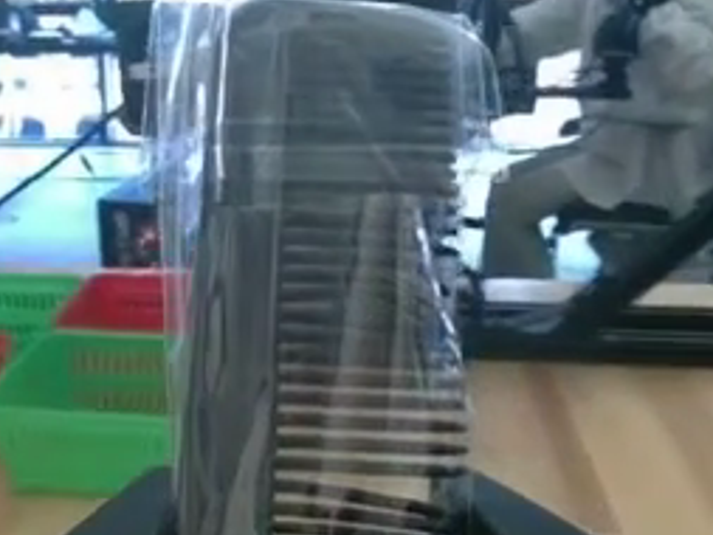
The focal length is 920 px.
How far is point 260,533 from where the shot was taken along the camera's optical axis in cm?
8.9

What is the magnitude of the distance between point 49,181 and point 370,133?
4.578 meters

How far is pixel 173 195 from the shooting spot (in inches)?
3.93

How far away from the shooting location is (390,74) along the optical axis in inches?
4.08

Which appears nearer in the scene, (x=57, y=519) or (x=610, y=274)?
(x=57, y=519)

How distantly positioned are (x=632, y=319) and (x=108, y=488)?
41.1cm

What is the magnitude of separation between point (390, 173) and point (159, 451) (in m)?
0.387

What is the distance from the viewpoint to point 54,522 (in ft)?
1.485

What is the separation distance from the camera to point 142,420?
45.0cm

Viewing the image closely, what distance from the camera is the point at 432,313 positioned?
98 mm

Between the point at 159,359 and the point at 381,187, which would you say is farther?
the point at 159,359

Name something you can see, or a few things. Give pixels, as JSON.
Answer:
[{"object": "clear sachet", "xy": [322, 387]}]

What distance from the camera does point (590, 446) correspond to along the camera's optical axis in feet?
1.819

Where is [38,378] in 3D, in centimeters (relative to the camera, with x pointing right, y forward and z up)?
(-19.1, 52.5, -6.6)

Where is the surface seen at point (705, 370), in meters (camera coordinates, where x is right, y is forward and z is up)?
(0.241, 0.669, -0.073)

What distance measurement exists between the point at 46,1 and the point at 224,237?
446.2 cm

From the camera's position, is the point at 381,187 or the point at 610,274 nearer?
the point at 381,187

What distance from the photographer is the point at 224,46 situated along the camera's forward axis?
0.333 feet
